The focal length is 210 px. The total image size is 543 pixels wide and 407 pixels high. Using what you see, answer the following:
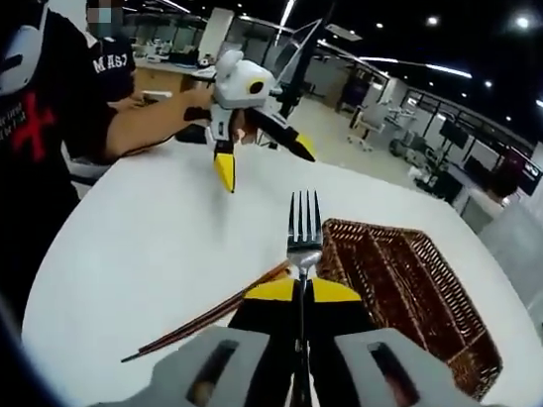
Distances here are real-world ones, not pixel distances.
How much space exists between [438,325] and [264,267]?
0.907 ft

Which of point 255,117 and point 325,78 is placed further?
point 325,78

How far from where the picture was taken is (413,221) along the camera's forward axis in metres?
0.480

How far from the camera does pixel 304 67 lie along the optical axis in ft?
2.020

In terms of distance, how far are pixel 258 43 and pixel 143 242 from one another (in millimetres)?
5666

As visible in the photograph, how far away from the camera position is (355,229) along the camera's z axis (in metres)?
0.312

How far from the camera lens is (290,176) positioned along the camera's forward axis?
472 mm

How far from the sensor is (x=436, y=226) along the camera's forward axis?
500 mm

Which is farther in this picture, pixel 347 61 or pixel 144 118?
pixel 347 61

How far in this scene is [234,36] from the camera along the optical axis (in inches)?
159.04

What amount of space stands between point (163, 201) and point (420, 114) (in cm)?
614.4

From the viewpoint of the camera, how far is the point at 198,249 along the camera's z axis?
255 millimetres

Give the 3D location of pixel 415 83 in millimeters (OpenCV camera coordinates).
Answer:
(3897, -3290, 4077)

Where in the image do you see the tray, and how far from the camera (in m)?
(418, 296), 0.252 m

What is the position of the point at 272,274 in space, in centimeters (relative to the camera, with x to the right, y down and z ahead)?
(0.0, 8.9, 25.2)

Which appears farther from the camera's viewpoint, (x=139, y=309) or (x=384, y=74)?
(x=384, y=74)

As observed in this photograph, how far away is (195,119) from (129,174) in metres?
0.165

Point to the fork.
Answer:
(303, 230)

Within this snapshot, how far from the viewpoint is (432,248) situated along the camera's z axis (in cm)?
31.9
